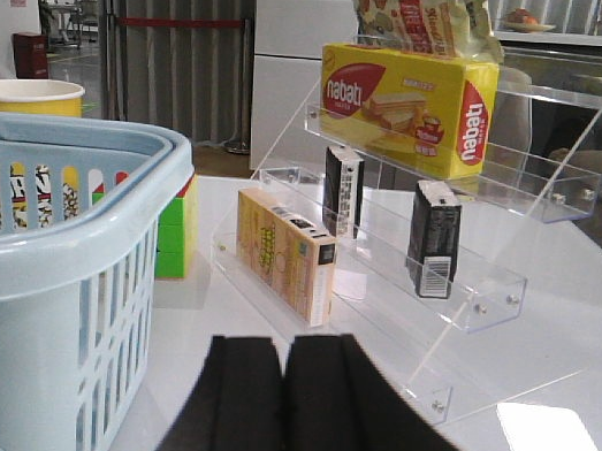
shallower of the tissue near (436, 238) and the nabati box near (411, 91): tissue
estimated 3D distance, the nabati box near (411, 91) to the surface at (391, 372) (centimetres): 23.2
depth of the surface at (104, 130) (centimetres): 38.9
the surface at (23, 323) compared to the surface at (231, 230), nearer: surface at (23, 323)
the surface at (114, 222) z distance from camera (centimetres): 22.8
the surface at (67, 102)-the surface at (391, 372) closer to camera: surface at (391, 372)
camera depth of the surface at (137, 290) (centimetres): 33.7
